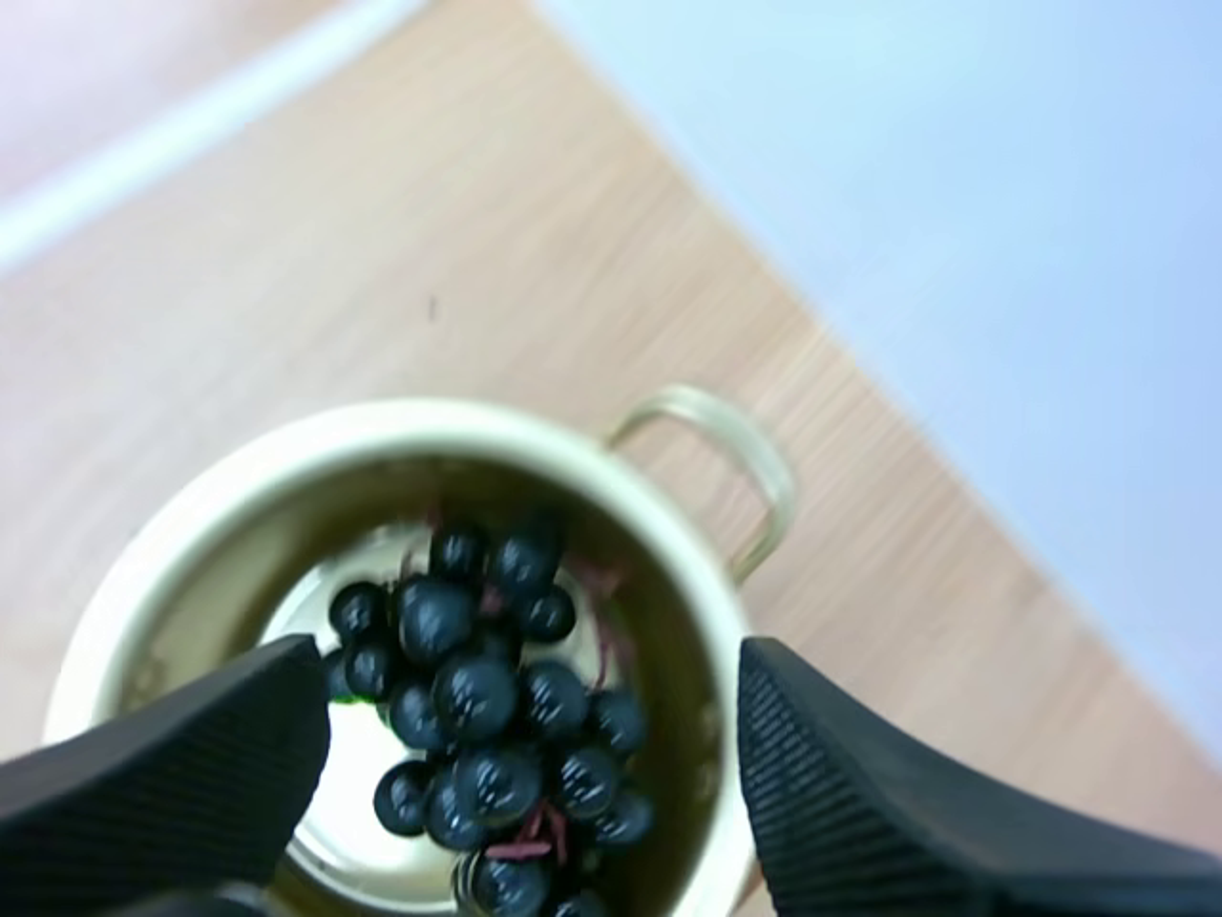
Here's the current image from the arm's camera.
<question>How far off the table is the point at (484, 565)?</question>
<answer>0.063 metres</answer>
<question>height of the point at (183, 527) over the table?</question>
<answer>0.074 metres</answer>
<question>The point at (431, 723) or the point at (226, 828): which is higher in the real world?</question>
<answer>the point at (226, 828)</answer>
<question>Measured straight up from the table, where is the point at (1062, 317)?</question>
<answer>0.000 metres</answer>
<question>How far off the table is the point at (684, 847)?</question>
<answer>0.069 metres</answer>
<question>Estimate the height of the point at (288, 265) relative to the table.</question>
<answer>0.000 metres</answer>
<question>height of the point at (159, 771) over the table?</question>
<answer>0.174 metres</answer>
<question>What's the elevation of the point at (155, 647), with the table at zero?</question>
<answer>0.068 metres</answer>
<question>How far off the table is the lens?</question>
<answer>0.261 metres</answer>
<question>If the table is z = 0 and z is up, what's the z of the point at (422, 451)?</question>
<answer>0.069 metres</answer>
